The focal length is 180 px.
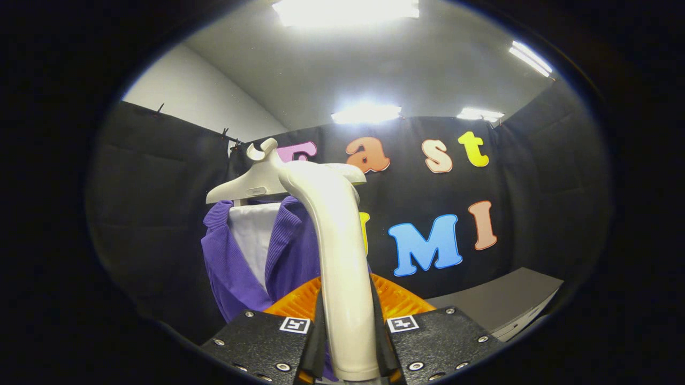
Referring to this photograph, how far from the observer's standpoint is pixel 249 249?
28.2 cm

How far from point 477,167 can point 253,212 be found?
109.4 cm

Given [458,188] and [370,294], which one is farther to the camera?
[458,188]

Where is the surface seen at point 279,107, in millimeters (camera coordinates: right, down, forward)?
(-1205, -1833, 2493)

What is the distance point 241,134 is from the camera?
1.86 m

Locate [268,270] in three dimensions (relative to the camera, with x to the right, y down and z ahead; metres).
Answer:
(-0.129, 0.131, 0.240)

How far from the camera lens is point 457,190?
0.80 metres

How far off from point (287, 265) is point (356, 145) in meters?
0.82

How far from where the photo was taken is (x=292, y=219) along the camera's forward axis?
0.798 feet

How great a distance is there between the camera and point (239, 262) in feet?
0.86

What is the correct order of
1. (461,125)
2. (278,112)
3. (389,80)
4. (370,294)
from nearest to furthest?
(370,294), (461,125), (389,80), (278,112)

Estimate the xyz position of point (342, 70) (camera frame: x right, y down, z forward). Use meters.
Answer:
(-0.083, -2.027, 1.779)

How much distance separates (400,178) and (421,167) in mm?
143

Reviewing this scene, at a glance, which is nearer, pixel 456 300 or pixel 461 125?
pixel 456 300

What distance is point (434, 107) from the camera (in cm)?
244.1

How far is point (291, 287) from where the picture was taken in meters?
0.23

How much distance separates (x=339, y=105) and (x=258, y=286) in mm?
3092

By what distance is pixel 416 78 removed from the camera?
183.4cm

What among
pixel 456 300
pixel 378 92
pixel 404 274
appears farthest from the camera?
pixel 378 92

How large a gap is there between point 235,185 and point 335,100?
2.81m

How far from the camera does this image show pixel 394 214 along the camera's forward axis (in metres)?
0.82

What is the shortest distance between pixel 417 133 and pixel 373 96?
205.2 centimetres

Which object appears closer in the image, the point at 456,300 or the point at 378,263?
the point at 456,300
